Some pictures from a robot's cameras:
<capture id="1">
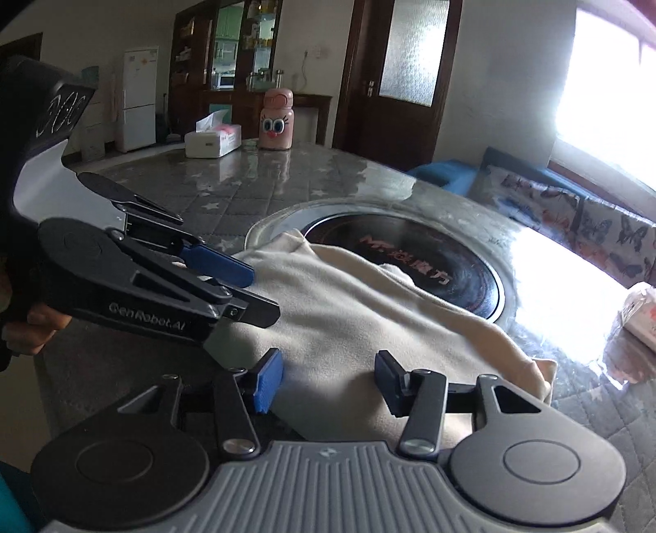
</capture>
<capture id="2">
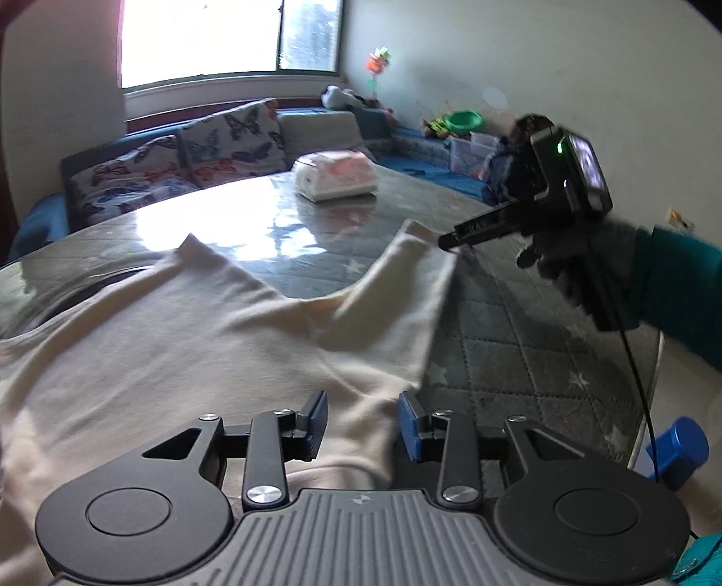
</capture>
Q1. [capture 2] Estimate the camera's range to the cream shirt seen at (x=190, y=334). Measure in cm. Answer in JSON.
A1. {"answer_cm": 24.0}

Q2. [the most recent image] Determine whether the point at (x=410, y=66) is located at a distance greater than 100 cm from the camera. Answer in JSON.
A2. {"answer": true}

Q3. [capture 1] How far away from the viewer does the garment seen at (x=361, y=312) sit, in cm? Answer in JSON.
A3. {"answer_cm": 20.7}

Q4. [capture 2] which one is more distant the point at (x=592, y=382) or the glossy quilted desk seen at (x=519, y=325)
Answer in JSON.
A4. {"answer": "glossy quilted desk seen at (x=519, y=325)"}

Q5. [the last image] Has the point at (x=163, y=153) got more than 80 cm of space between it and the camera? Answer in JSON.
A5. {"answer": true}

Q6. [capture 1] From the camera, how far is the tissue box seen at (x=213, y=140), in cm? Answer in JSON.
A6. {"answer_cm": 54.6}

